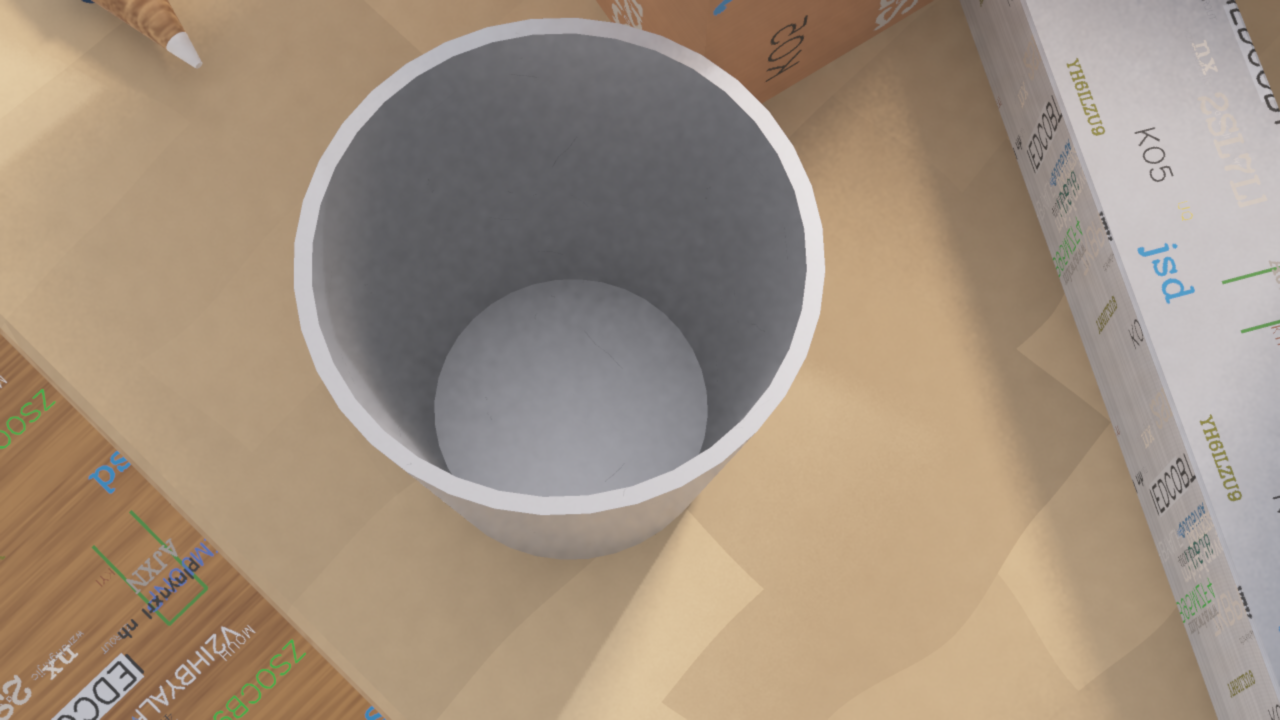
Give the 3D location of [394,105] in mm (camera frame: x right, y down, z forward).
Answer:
(-42, -44, 371)

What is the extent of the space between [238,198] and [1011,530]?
0.177m

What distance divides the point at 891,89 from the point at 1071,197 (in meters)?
0.055

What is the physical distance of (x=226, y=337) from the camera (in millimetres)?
451

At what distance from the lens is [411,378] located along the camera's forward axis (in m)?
0.424

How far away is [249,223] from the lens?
0.459 m

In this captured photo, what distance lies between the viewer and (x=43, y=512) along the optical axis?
4.398 feet

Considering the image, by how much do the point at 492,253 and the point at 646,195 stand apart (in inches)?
1.47

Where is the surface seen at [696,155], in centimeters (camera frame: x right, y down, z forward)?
(1.0, -3.7, 39.2)

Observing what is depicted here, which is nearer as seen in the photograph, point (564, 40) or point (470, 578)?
point (564, 40)

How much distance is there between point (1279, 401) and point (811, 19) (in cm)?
12.1

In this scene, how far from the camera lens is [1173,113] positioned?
1.393ft

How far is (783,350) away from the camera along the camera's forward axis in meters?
0.363

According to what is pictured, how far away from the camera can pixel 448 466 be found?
0.438 metres

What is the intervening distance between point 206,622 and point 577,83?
3.249 feet

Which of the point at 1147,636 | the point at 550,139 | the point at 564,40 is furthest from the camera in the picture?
the point at 1147,636

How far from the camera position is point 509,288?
0.448m

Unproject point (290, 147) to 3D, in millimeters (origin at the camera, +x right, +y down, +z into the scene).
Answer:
(-75, -46, 464)

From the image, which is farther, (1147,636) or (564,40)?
(1147,636)

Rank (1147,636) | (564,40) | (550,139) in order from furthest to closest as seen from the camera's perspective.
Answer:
(1147,636)
(550,139)
(564,40)

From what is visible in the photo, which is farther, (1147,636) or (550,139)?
(1147,636)

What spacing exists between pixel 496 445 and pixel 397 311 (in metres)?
0.043

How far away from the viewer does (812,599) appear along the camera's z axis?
43.4 cm
